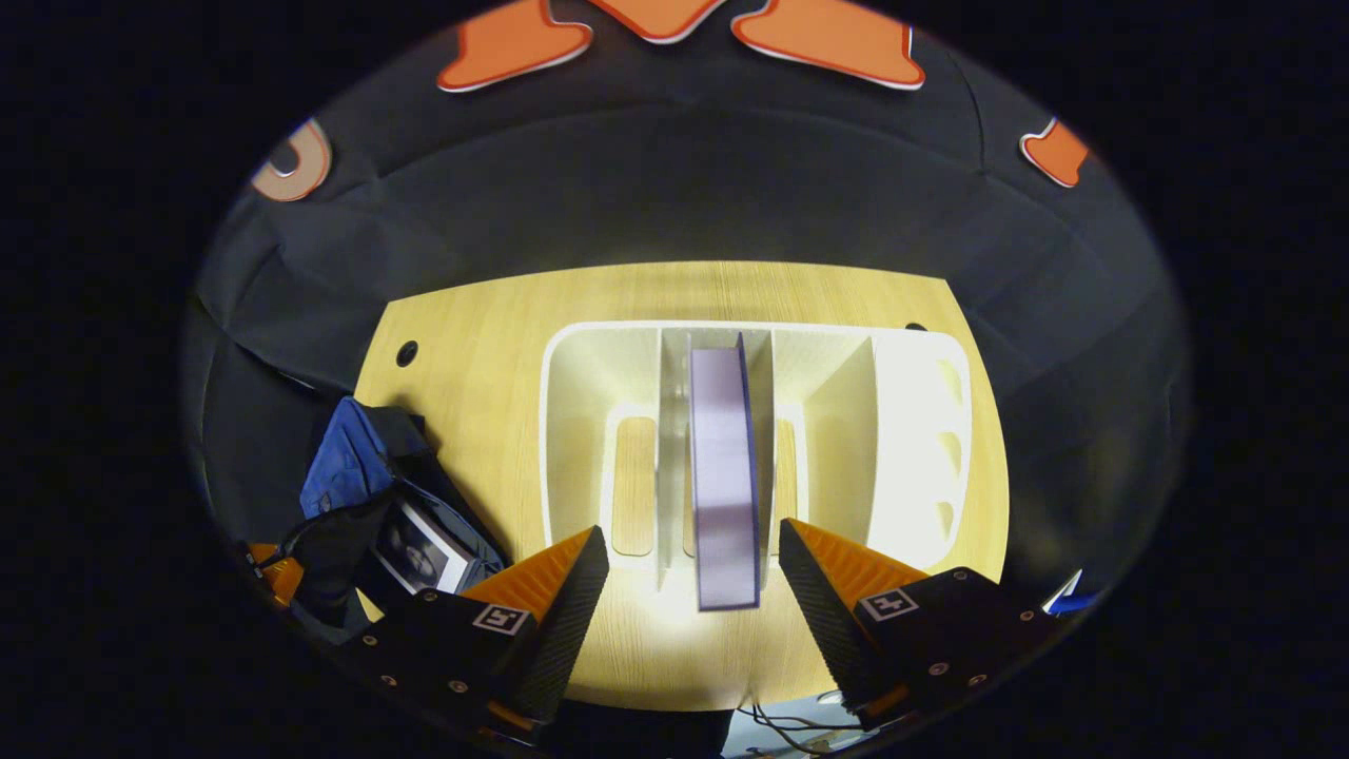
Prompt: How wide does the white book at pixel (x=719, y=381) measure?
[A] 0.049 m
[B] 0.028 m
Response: B

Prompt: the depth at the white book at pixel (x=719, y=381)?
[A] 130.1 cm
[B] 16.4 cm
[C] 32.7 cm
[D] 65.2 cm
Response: B

